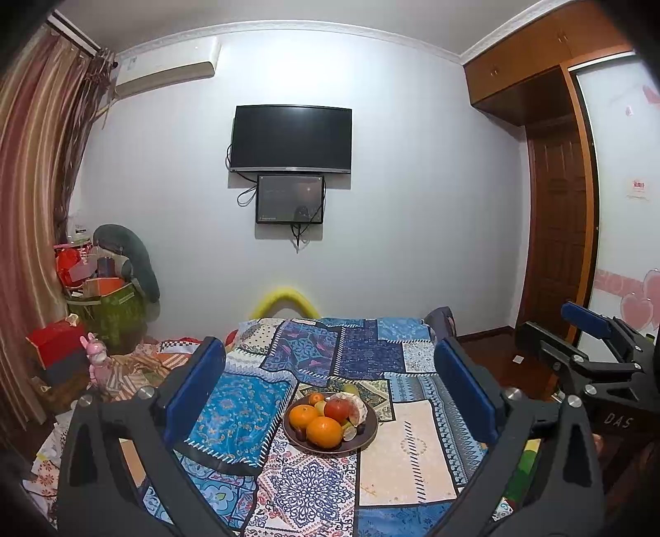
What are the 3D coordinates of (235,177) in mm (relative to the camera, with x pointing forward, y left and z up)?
(1402, 581, 539)

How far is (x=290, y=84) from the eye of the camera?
1343 millimetres

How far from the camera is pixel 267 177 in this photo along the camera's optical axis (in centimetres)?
136.8

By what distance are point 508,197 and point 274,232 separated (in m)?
1.957

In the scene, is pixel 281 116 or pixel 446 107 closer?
pixel 281 116

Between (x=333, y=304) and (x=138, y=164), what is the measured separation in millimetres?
1660

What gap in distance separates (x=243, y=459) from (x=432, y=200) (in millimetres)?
1761

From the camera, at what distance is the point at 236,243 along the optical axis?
147.0cm

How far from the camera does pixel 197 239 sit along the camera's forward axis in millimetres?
1418

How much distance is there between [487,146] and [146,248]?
2.700 metres

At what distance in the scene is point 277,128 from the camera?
1.328 m

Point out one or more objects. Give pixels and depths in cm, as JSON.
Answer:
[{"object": "red apple", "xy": [339, 409], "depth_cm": 41.7}, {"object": "patchwork cloth", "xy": [396, 455], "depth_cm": 36.3}, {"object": "dark television", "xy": [291, 139], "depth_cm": 135.3}, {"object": "large orange", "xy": [325, 432], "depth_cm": 37.2}, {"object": "brown plate", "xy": [368, 430], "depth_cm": 42.8}, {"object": "smaller screen", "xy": [290, 199], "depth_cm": 141.1}]

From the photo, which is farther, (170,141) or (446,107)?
(446,107)

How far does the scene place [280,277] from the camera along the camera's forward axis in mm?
1552

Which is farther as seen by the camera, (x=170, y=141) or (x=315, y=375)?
(x=170, y=141)

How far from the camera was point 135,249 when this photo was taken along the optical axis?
1210 millimetres

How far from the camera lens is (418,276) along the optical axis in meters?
1.714

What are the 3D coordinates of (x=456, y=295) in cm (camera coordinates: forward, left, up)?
(181.2, -98.1, -22.9)
